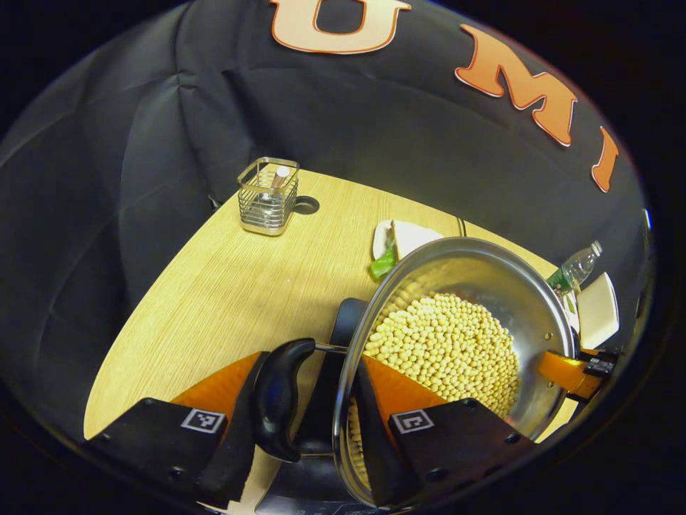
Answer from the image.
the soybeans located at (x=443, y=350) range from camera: 7.1 in
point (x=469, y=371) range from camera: 6.5 in
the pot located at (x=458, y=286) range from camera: 8.8 in
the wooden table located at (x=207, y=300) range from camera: 10.0 in
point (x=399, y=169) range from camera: 19.6 in
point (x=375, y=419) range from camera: 2.8 in
